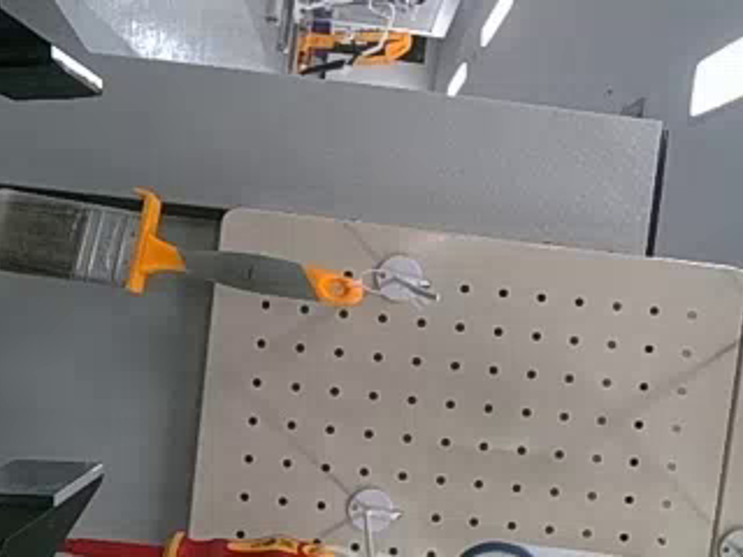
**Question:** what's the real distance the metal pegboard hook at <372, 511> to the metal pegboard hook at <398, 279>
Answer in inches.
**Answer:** 7

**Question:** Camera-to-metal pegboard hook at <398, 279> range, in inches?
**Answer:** 14

